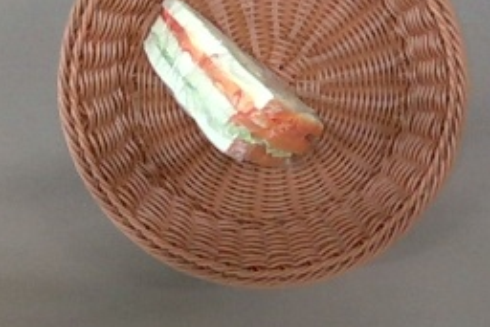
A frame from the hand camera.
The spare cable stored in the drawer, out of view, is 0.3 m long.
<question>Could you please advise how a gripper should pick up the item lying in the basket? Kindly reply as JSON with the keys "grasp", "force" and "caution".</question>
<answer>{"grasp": "close the fingers across its narrower width, near the middle", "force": "gentle", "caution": "it may be soft, so avoid squeezing it or catching the basket weave"}</answer>
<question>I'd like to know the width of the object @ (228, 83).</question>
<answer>57 mm</answer>
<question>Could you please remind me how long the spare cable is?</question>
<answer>The spare cable is 0.3 m long.</answer>
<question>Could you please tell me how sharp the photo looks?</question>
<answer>Slightly soft and low-resolution.</answer>
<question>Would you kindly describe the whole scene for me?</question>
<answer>A round, brown woven basket sits on a plain grey surface, seen from above with its top edge cut off by the frame. Inside it lies a single elongated item with a shiny, wrapped look, coloured in pale green, white and orange-red.</answer>
